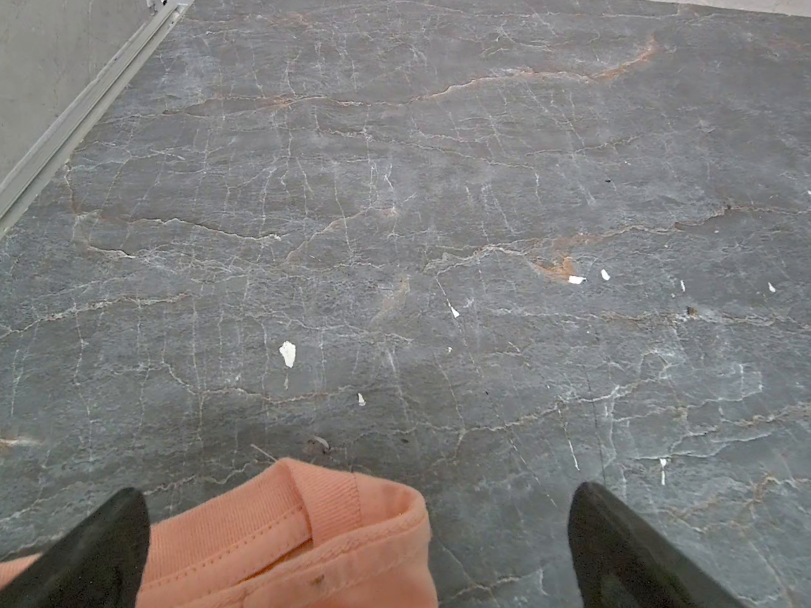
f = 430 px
left or right from the gripper to the peach cloth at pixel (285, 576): left
the peach cloth approach-axis distance ahead of gripper: 8 mm
